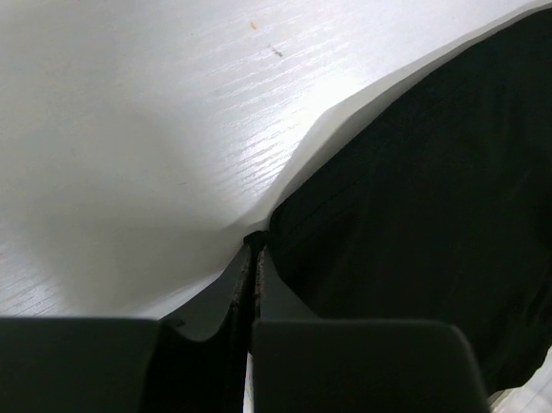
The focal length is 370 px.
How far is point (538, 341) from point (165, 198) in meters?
0.34

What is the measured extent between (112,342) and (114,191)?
0.299ft

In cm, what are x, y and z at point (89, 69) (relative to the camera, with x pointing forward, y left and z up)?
(9.9, 5.0, 3.7)

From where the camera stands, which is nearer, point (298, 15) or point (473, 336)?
point (298, 15)

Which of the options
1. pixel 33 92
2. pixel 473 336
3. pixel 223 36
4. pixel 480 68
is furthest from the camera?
pixel 473 336

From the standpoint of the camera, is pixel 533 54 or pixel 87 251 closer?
pixel 87 251

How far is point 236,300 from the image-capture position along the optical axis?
90 millimetres

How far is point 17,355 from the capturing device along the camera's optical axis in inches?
1.23

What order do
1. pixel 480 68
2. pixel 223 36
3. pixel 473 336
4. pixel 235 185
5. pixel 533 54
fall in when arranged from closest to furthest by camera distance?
pixel 223 36, pixel 235 185, pixel 480 68, pixel 533 54, pixel 473 336

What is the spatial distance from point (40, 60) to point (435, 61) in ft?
0.50

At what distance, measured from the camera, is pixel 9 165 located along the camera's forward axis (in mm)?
97

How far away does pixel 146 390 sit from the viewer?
3.2cm

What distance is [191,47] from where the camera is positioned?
0.11 metres

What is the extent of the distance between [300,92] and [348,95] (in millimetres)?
23

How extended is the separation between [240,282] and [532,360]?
0.32 metres

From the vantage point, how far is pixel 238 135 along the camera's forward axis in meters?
0.13

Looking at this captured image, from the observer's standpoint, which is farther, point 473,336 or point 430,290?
point 473,336

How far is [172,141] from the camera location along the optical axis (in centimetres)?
11.8

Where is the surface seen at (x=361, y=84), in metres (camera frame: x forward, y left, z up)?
(0.150, -0.034, 0.049)

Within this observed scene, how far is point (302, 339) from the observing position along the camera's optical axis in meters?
0.03

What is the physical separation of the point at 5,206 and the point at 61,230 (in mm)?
16

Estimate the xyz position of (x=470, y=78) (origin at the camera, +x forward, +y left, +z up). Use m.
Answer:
(0.183, -0.095, 0.063)

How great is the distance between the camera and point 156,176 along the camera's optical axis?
4.71 inches
